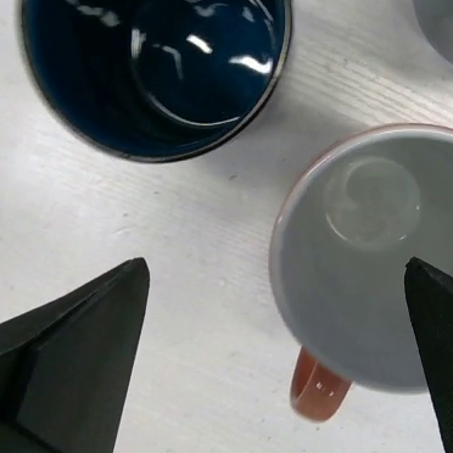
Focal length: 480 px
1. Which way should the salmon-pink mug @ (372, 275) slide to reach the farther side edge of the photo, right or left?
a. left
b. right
a
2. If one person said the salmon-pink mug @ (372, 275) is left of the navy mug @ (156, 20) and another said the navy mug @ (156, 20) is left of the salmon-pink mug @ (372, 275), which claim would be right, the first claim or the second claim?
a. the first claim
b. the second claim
b
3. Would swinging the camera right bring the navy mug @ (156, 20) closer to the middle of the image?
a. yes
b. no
b
